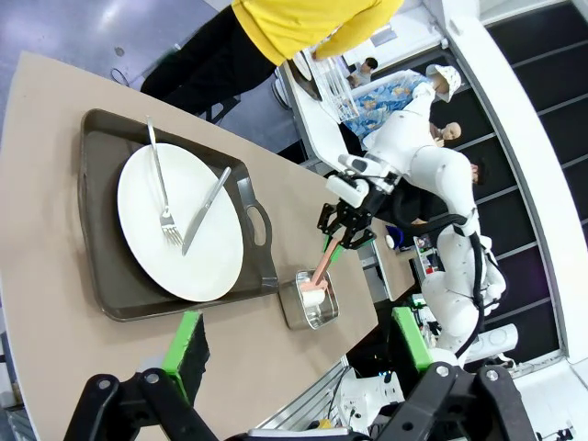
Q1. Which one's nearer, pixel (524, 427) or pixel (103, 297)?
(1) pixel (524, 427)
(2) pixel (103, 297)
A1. 1

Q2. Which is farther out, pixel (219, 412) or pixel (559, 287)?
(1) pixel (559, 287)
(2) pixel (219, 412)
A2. 1

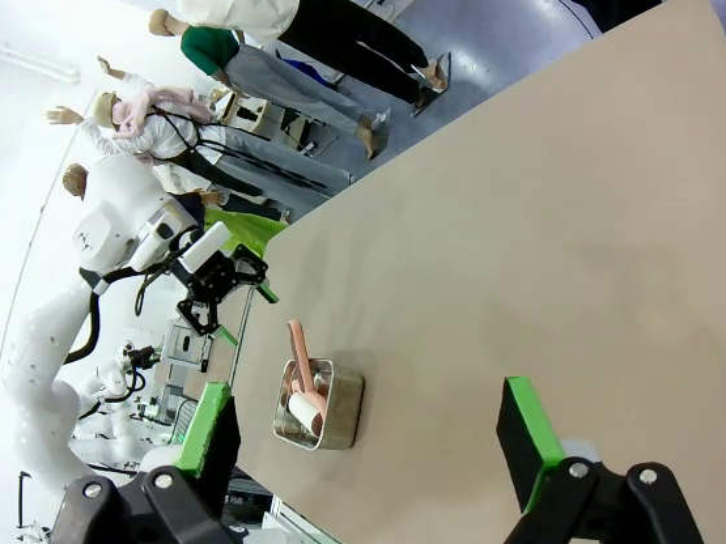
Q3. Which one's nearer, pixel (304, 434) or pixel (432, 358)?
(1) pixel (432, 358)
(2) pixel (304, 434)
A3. 1

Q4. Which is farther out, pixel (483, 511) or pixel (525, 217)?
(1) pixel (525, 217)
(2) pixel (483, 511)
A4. 1

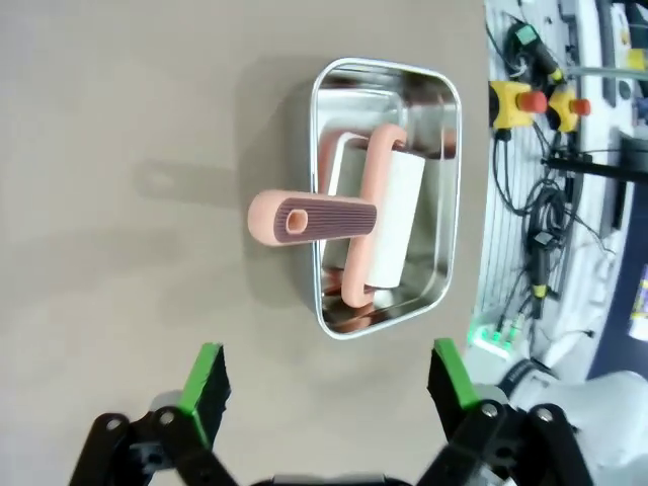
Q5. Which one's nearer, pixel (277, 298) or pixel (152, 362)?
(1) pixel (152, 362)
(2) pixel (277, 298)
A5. 1

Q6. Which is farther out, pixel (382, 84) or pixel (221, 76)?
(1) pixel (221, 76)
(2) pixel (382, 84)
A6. 2

